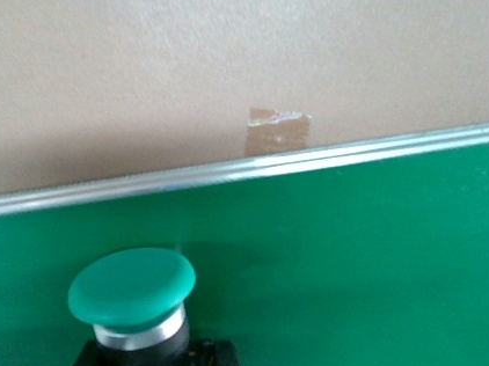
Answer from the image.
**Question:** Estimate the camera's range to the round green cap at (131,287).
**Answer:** 13.6 centimeters

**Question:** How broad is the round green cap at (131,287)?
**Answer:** 3.8 centimeters

